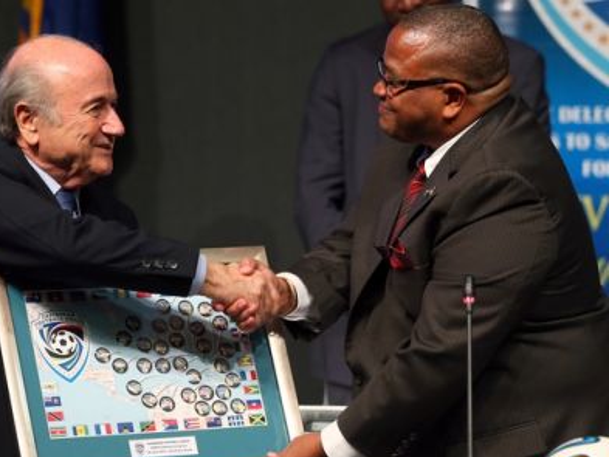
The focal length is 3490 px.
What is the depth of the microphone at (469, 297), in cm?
740.5
